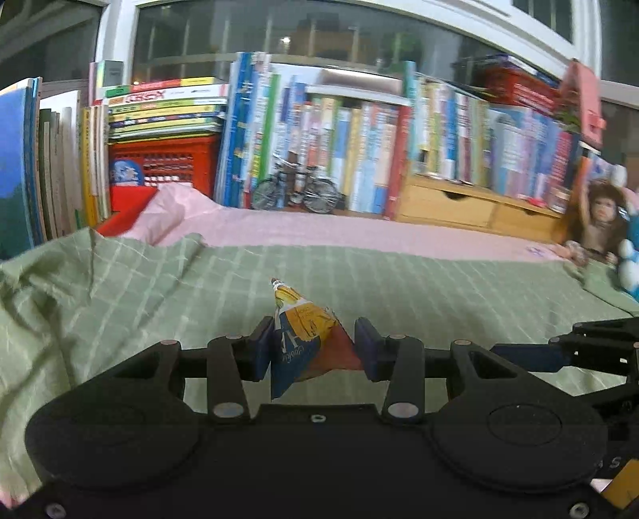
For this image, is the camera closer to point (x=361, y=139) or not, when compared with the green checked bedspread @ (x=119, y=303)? no
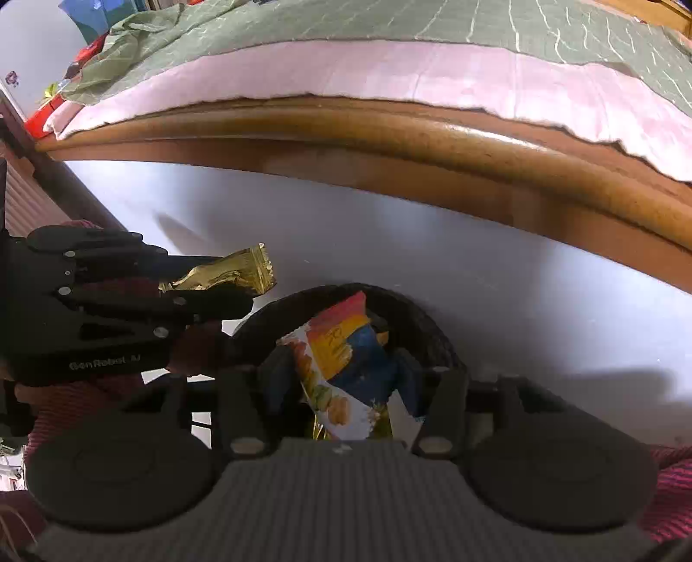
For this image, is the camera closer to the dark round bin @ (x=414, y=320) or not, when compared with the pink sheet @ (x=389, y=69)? no
